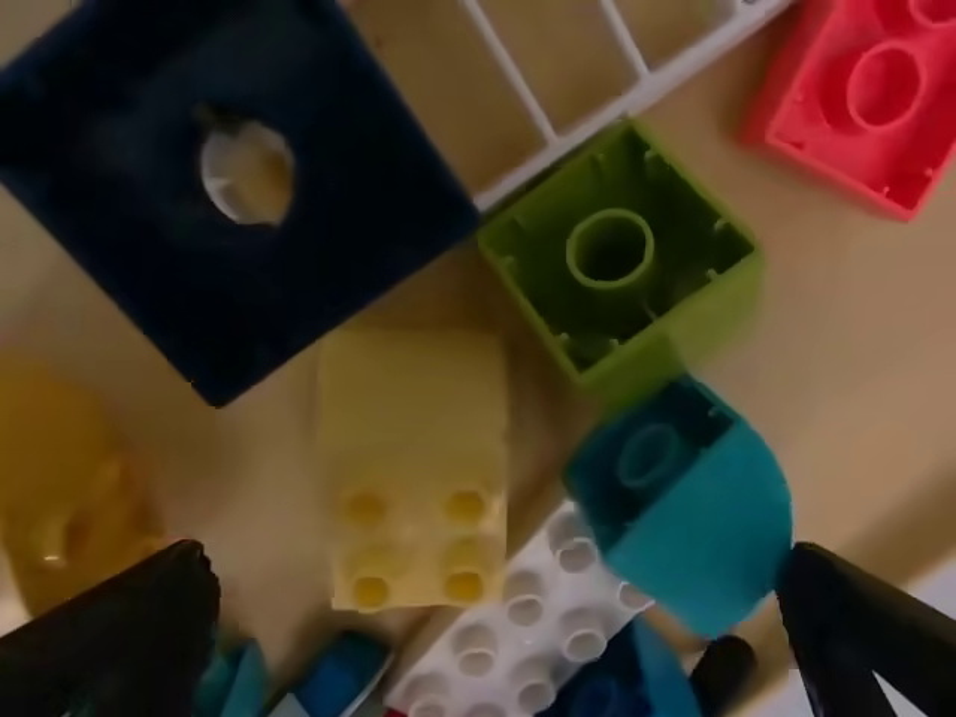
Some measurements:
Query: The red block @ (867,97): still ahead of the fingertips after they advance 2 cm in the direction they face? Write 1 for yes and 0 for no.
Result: 1
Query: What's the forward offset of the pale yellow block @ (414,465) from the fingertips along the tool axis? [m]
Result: about 0.010 m
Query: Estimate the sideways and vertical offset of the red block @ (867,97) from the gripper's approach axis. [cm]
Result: right 6.0 cm; up 7.0 cm
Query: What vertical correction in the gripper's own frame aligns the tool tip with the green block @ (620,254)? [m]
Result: up 0.047 m
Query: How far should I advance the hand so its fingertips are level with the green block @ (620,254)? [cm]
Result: about 2.2 cm
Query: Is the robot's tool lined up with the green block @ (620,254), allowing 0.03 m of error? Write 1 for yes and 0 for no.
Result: 0
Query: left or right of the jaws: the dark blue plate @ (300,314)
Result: left
